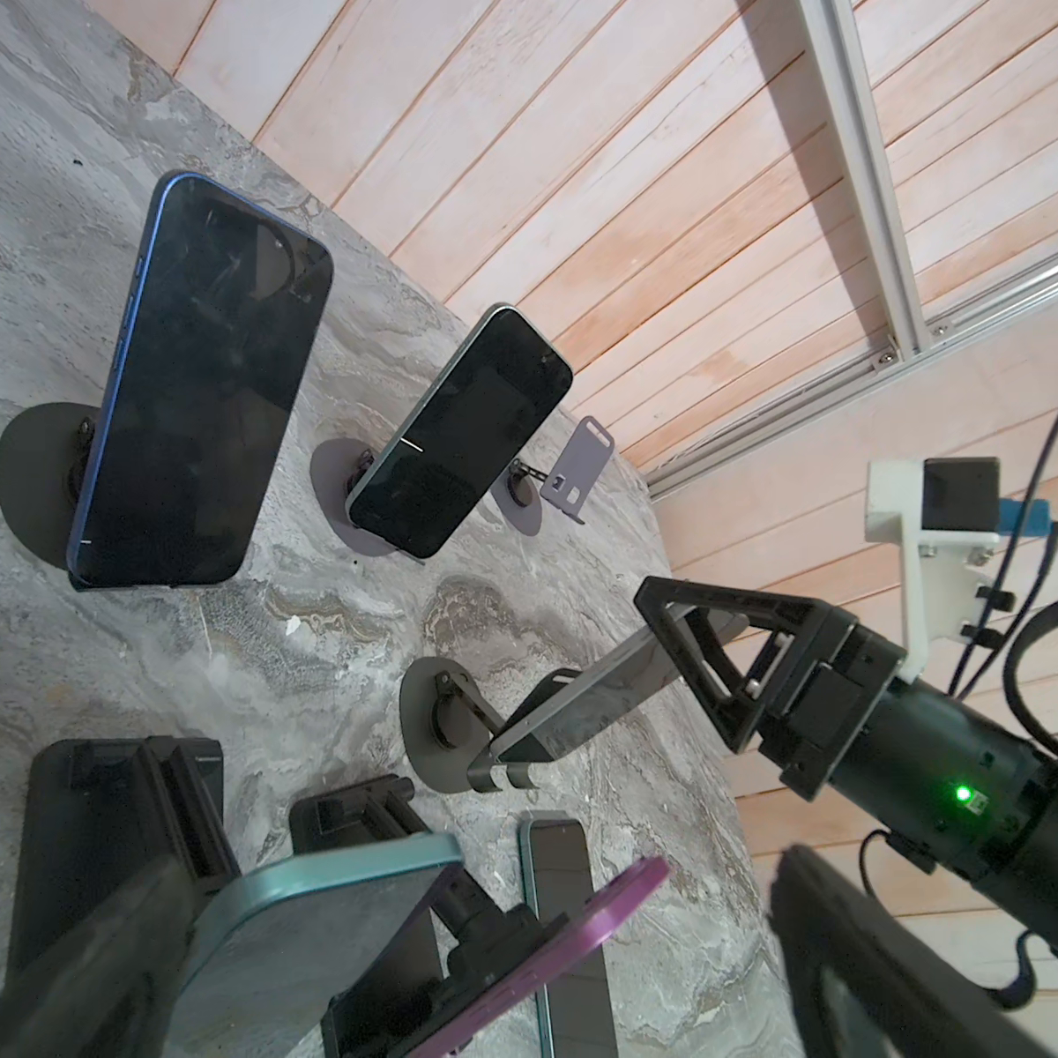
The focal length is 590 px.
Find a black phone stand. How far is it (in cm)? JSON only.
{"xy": [47, 435], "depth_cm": 26.0}
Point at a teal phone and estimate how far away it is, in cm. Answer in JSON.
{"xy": [294, 931], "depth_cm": 13.3}
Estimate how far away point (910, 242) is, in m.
0.635
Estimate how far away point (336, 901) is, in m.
0.133
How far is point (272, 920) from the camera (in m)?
0.125
